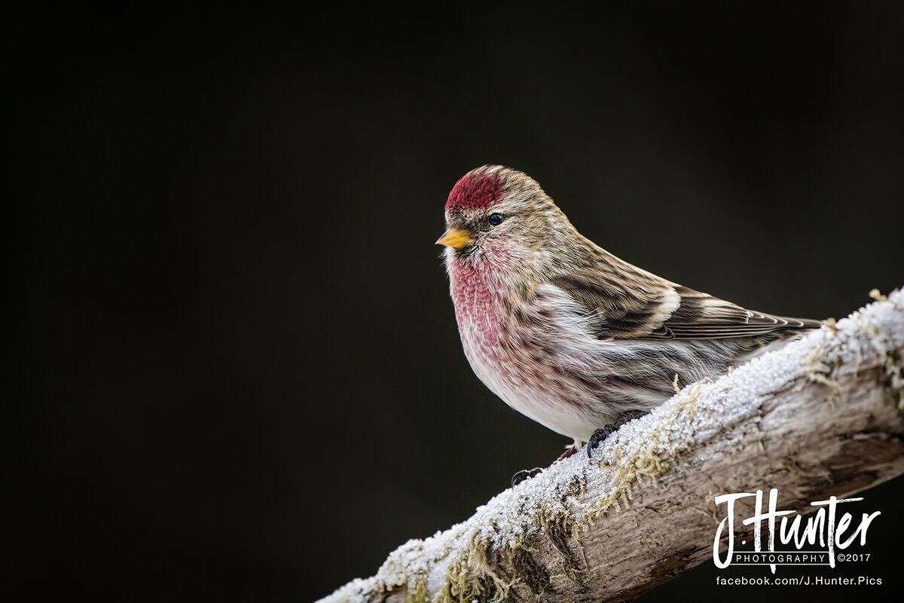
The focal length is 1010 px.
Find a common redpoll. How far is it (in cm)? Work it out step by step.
Location: (578, 312)
Opposite edges: (437, 241), (716, 374)
Size in the image = √((716 − 437)² + (374 − 241)²) = 309 px
Real size ≈ 7.8 cm
Depth = focal length × real size ÷ size in the image = 1010 × 7.8 ÷ 309 = 25.5 cm
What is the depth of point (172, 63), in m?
0.370
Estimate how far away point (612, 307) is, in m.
0.258
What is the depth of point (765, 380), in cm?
18.9
